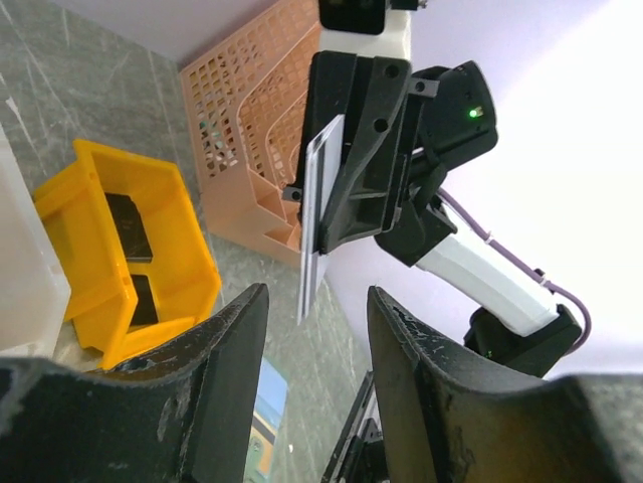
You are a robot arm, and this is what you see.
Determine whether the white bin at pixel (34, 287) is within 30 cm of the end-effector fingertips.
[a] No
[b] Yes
[b]

